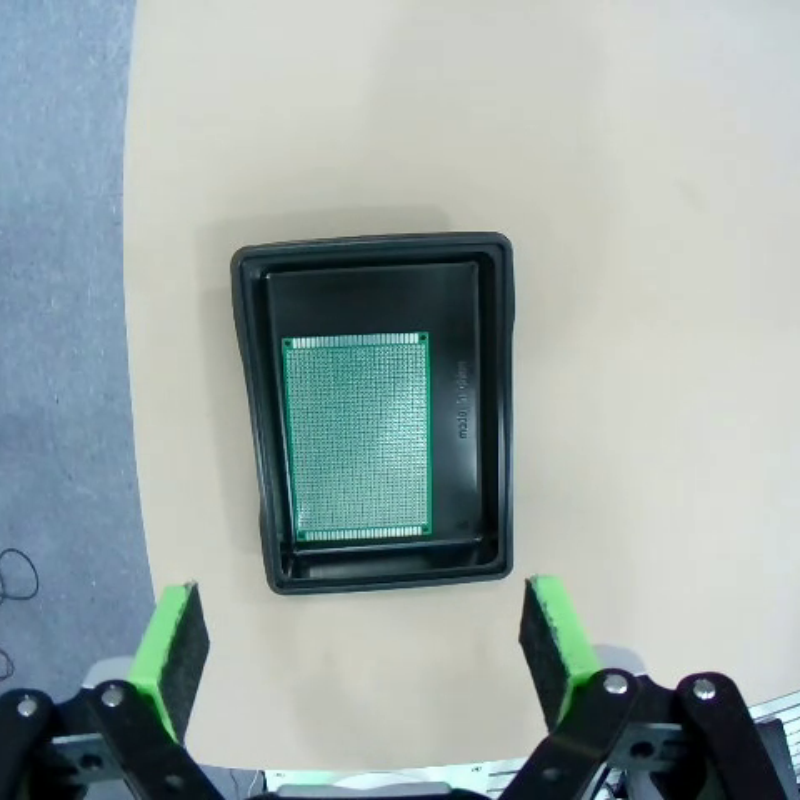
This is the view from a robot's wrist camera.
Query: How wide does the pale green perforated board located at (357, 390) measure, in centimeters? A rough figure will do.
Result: 8 cm
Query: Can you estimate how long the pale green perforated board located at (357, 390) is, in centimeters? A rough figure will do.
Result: 12 cm
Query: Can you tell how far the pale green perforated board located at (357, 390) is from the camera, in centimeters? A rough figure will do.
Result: 33 cm
